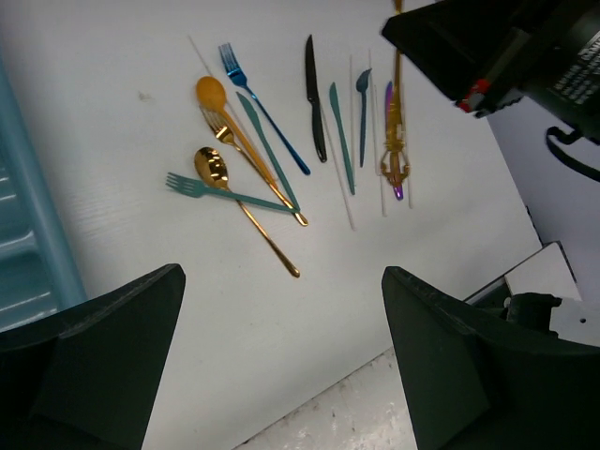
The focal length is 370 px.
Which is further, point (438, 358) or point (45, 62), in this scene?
point (45, 62)

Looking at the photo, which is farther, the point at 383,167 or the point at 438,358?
the point at 383,167

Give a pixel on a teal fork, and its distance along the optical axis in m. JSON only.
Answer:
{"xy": [202, 186], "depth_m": 0.464}

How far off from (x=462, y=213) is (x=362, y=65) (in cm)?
31.1

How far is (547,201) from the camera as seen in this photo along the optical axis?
2.388ft

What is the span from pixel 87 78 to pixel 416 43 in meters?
0.389

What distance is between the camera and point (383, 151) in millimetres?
600

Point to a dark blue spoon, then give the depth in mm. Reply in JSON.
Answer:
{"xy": [363, 94], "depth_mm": 604}

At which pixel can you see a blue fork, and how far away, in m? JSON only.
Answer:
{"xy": [258, 98], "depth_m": 0.526}

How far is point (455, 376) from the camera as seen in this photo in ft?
0.274

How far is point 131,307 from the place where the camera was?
0.105 m

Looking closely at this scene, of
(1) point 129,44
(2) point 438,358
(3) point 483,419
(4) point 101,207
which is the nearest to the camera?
(3) point 483,419

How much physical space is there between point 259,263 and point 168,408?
195 millimetres

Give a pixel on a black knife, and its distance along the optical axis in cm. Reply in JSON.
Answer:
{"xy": [314, 94], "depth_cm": 56.2}

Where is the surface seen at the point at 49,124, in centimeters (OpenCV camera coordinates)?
(-28.0, -12.0, 41.0)

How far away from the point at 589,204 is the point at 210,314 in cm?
69.9

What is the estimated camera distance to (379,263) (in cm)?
55.3

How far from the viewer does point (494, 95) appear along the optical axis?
0.202 metres

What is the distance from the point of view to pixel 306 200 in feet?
1.718

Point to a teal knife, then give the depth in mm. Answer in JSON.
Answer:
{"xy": [267, 151], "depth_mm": 513}

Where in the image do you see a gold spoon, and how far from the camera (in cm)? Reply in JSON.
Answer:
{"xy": [214, 169], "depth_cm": 45.9}

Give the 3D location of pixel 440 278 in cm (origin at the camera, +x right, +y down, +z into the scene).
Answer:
(23.4, 7.9, 59.4)

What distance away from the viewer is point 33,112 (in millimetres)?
406
